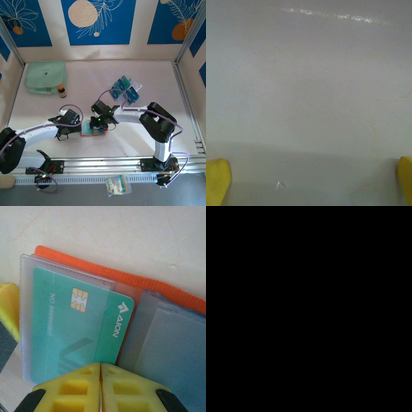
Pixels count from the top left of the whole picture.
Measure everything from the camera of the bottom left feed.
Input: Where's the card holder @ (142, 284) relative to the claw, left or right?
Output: Right
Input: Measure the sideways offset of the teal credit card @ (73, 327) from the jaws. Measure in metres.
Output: Left 0.015 m
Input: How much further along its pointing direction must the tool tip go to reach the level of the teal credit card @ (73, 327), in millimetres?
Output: 8 mm
